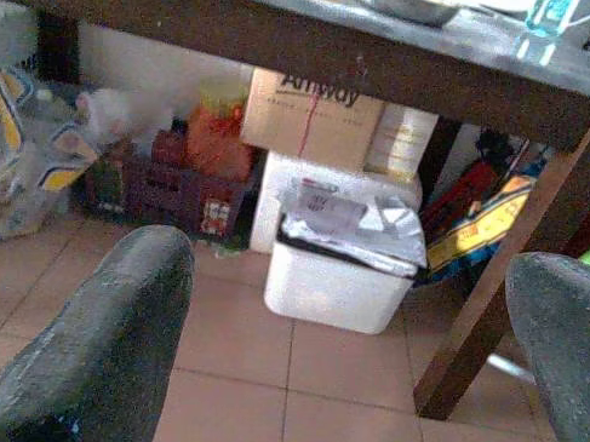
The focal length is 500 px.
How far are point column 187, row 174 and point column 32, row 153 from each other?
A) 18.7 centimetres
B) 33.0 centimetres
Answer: B) 33.0 centimetres
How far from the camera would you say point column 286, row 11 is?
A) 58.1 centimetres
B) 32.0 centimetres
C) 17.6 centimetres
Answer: A) 58.1 centimetres
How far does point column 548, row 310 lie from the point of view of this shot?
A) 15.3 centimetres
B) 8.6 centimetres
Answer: B) 8.6 centimetres
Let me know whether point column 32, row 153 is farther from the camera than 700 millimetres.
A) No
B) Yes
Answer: B) Yes
